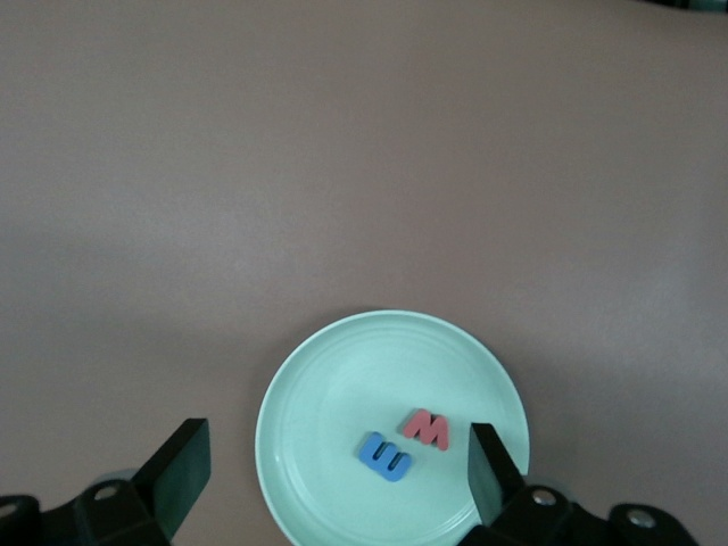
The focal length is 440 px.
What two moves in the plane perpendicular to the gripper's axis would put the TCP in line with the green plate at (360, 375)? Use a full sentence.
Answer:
The alignment correction needed for the green plate at (360, 375) in the end effector's frame is 0.4 cm to the right and 3.0 cm down.
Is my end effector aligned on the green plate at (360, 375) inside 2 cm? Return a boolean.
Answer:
False
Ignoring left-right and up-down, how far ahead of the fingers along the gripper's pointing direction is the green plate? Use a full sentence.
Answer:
For the fingertips to be even with the green plate, the arm must advance 17.8 cm.
